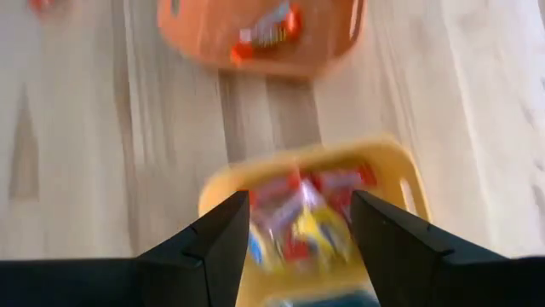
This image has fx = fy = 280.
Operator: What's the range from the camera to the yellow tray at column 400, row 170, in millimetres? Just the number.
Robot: 206
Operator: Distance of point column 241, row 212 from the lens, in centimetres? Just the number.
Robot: 8.8
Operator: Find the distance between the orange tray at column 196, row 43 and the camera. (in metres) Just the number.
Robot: 0.265
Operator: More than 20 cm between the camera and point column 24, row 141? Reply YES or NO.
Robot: YES.
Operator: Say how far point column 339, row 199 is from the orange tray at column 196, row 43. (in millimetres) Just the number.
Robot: 198
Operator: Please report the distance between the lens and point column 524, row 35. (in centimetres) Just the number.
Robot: 26.2
